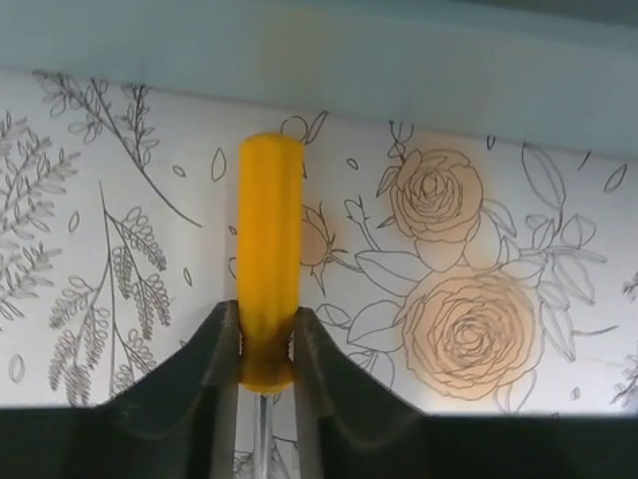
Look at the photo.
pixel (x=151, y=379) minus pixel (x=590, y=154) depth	-2.6 in
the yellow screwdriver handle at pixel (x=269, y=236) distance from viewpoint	5.3 in
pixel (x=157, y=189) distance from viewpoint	5.8 in
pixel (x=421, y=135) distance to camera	5.9 in
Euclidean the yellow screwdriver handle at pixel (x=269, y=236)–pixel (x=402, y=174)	1.7 in
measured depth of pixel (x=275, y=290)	5.4 in
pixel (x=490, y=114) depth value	5.6 in
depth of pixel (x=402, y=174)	6.0 in
